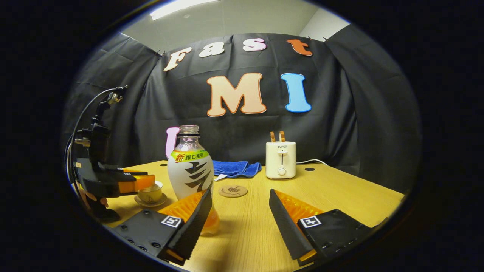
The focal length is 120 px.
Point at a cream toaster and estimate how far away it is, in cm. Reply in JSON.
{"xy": [280, 159], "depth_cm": 44.3}
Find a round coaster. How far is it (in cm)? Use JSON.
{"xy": [233, 191], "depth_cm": 35.6}
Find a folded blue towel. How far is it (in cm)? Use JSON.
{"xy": [236, 168], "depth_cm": 59.1}
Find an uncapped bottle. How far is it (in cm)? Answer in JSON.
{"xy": [190, 170], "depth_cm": 14.0}
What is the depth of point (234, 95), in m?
0.72
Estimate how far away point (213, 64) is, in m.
0.74
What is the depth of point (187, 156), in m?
0.14
